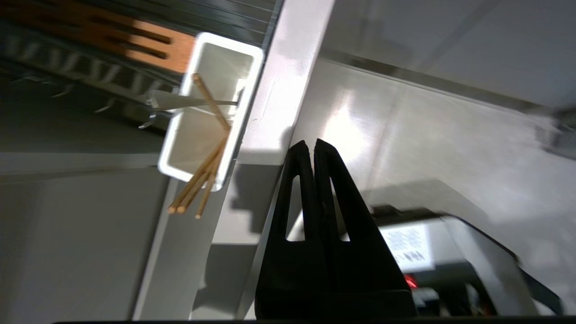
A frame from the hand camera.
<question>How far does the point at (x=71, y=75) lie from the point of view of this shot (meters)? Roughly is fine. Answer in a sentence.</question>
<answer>The point at (x=71, y=75) appears at a camera distance of 0.42 m.</answer>
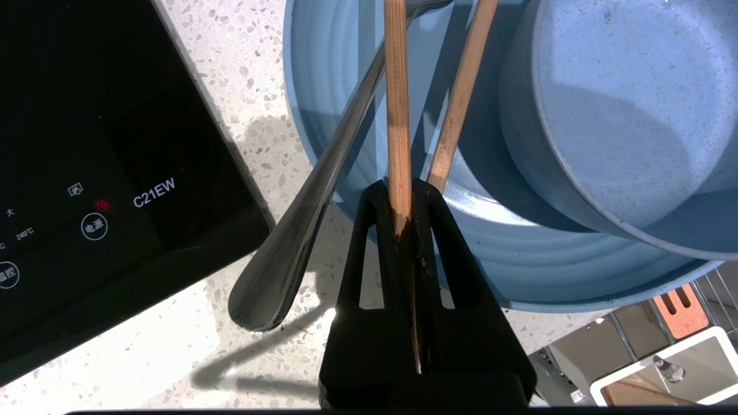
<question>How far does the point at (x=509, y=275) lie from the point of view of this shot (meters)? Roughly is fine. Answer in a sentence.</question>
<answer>The point at (x=509, y=275) appears at a camera distance of 0.15 m.</answer>
